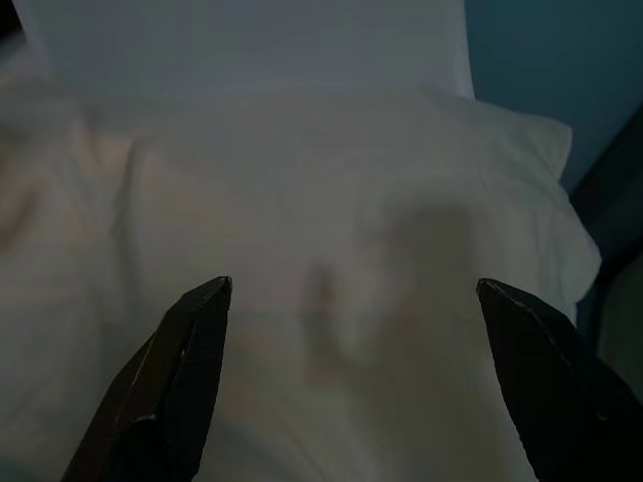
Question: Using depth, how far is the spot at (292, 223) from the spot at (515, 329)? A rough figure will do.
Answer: about 18 centimeters

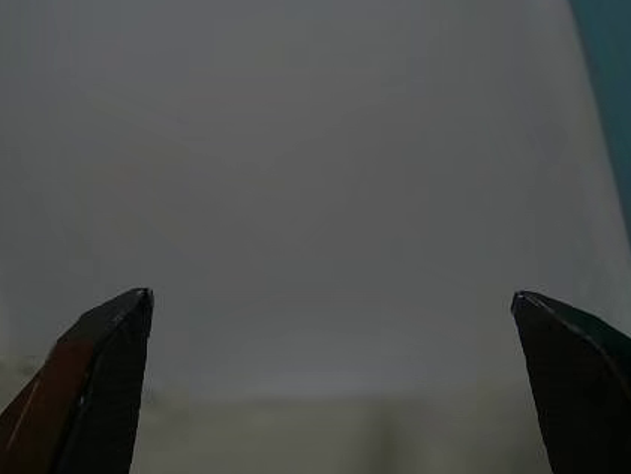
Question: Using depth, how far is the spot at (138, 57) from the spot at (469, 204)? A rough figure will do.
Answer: about 18 centimeters

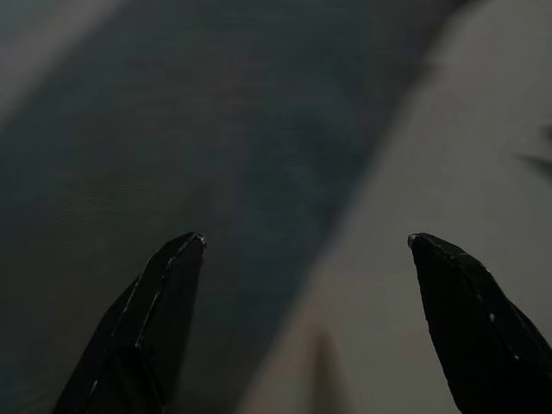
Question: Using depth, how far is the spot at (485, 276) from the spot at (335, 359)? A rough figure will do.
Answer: about 12 centimeters

